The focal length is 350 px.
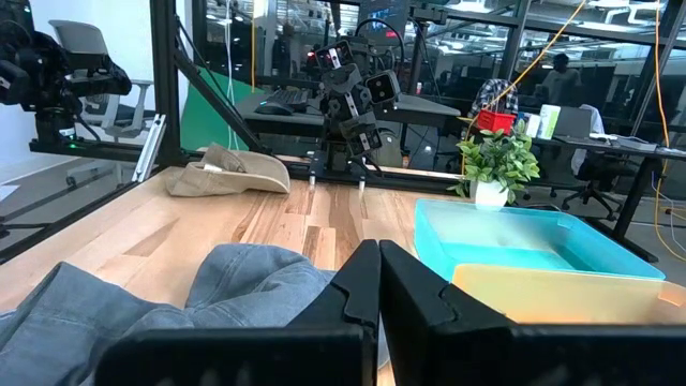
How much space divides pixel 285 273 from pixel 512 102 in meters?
2.660

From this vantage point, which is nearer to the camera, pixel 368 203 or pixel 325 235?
pixel 325 235

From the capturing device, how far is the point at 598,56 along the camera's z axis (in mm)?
3572

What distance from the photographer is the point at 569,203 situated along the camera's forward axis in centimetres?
375.9

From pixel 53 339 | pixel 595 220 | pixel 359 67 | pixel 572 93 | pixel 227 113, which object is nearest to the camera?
pixel 53 339

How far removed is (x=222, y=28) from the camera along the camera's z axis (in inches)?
124.08

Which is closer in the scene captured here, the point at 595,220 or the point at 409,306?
the point at 409,306

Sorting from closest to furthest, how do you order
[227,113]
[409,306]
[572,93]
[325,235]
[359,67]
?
[409,306] → [325,235] → [359,67] → [227,113] → [572,93]

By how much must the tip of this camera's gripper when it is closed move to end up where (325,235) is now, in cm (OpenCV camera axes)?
(-4.5, 4.4, 42.1)

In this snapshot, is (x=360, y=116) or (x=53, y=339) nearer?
(x=53, y=339)

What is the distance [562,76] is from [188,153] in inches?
158.53

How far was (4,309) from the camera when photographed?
0.313 m

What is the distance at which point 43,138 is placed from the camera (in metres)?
0.713

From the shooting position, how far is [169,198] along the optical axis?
0.585 meters

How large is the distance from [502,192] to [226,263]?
0.532m

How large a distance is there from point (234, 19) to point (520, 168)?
321.7 cm

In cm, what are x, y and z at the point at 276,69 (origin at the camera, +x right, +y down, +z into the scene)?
(-67.0, -115.2, 322.2)

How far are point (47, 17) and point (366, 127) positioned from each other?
2.802 metres

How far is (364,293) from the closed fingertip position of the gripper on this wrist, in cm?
4.0

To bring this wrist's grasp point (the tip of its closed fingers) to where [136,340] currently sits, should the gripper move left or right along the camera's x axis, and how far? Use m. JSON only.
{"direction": "left", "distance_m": 0.032}

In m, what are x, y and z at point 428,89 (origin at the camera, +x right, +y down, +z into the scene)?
(0.841, -1.098, 3.675)

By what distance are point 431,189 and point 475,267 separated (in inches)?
17.49

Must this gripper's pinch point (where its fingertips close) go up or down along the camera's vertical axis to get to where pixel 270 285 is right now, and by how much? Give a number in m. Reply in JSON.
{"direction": "down", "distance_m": 0.059}

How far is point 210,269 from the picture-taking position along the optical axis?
1.161ft

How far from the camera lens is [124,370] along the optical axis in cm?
3.6

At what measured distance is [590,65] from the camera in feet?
11.818

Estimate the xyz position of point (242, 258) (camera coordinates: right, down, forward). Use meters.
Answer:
(-0.110, 0.068, 0.363)
